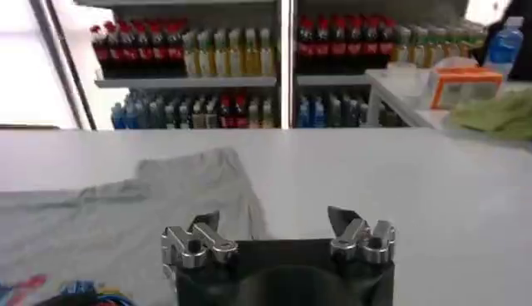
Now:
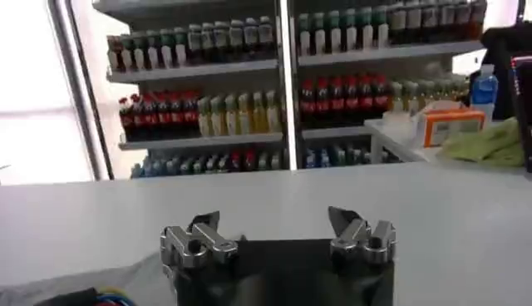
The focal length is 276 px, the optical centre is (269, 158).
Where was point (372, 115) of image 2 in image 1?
[375, 63]
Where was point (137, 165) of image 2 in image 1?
[118, 105]
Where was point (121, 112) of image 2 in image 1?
[95, 43]
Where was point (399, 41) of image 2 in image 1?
out of view
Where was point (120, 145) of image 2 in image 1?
[97, 82]
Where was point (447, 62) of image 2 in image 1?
[462, 6]
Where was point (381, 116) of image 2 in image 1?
[384, 67]
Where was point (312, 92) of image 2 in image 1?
[312, 33]
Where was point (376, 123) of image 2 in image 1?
[379, 74]
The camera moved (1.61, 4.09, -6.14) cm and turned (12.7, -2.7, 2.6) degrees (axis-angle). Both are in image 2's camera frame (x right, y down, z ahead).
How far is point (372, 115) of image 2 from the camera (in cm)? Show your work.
Same point in image 1: (375, 63)
Lens distortion: small
With the camera's turn undone = (375, 63) rotated by (-12.7, 2.7, -2.6) degrees = (381, 122)
Disparity in x = 381 - 372 = 9 px, too small to triangulate
Estimated depth ≈ 137.3 cm
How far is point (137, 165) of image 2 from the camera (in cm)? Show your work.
Same point in image 1: (118, 105)
Lens distortion: small
With the camera's turn undone = (118, 105) rotated by (-12.7, 2.7, -2.6) degrees = (136, 174)
Disparity in y = 174 - 165 = 9 px, too small to triangulate
Estimated depth ≈ 159.0 cm
